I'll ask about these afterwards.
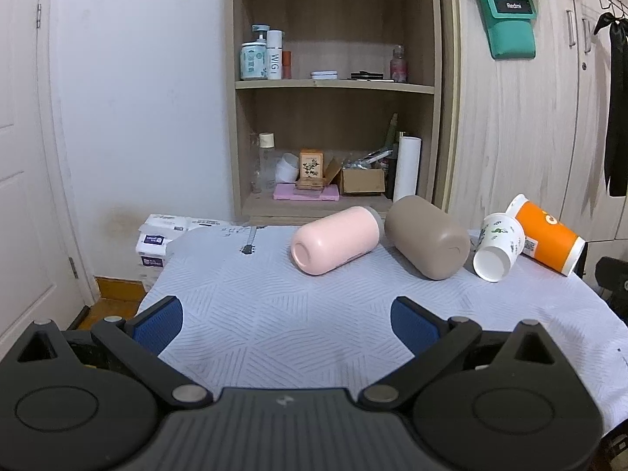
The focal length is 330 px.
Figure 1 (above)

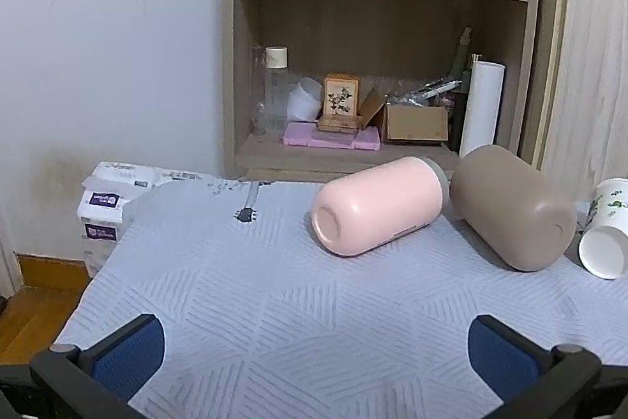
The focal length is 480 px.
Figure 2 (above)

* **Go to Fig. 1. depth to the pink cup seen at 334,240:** 37 cm
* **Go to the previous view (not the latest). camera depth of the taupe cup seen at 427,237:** 34 cm
